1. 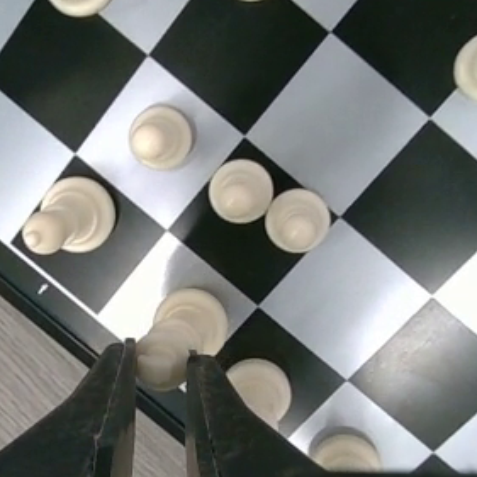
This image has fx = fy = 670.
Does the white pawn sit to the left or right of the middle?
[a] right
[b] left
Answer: [b]
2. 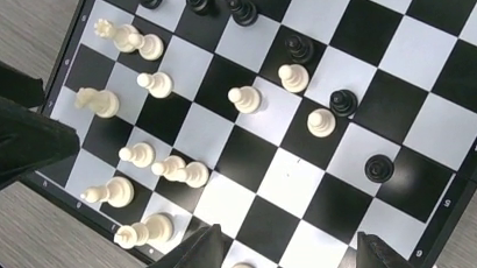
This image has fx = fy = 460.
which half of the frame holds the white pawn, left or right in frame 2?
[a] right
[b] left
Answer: [b]
